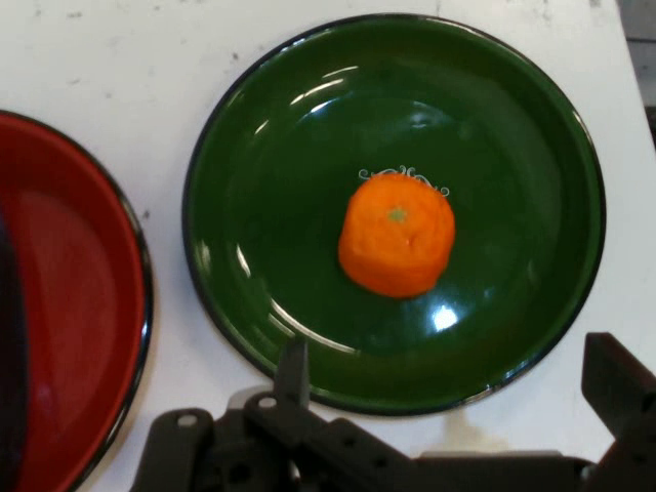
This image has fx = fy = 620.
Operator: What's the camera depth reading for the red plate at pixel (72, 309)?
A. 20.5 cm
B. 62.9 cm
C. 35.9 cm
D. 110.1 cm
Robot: C.
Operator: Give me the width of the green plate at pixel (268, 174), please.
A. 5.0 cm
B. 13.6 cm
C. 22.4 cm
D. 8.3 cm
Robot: C.
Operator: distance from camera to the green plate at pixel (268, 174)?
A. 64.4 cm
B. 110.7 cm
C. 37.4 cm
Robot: C.
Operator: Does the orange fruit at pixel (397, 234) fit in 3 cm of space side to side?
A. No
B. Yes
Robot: A.
